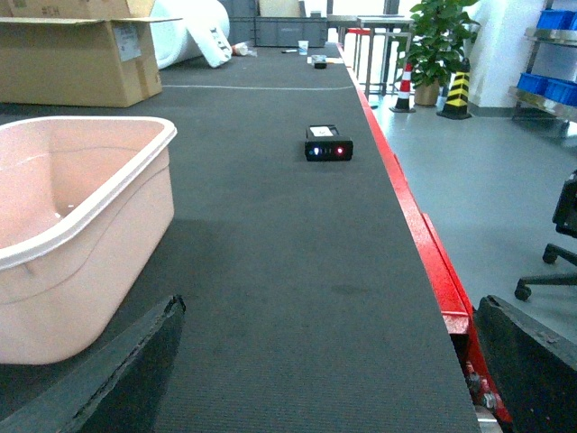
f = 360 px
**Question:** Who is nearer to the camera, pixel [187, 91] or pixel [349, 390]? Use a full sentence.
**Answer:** Between pixel [349, 390] and pixel [187, 91], the nearer to the camera turns out to be pixel [349, 390].

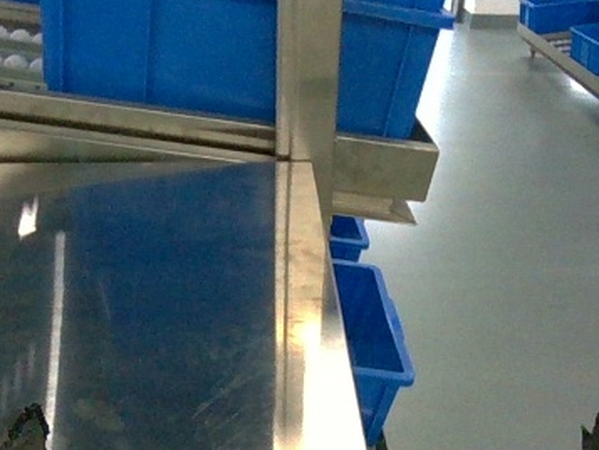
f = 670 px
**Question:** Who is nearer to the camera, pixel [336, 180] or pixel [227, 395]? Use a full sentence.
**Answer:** Between pixel [227, 395] and pixel [336, 180], the nearer to the camera turns out to be pixel [227, 395].

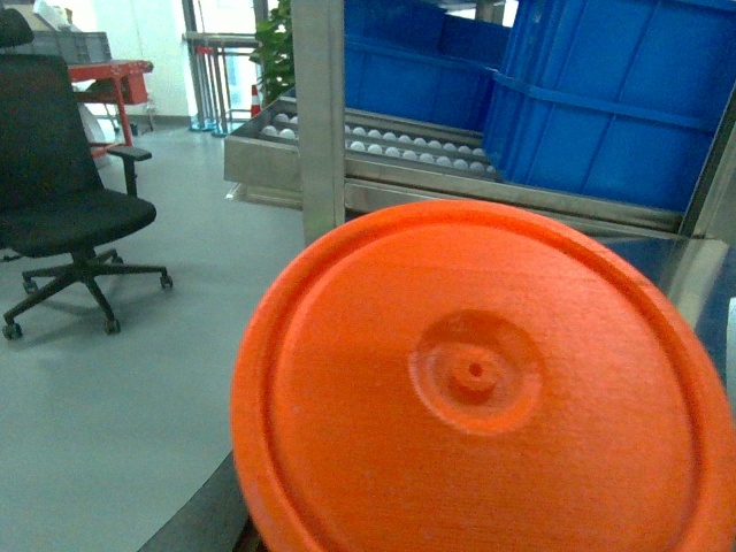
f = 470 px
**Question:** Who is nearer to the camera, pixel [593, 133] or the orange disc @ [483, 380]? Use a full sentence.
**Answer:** Between the orange disc @ [483, 380] and pixel [593, 133], the nearer to the camera turns out to be the orange disc @ [483, 380].

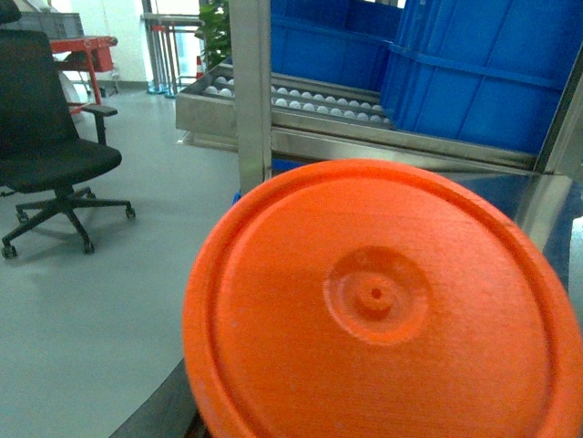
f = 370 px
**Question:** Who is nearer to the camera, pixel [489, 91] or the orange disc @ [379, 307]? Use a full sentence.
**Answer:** Between the orange disc @ [379, 307] and pixel [489, 91], the nearer to the camera turns out to be the orange disc @ [379, 307].

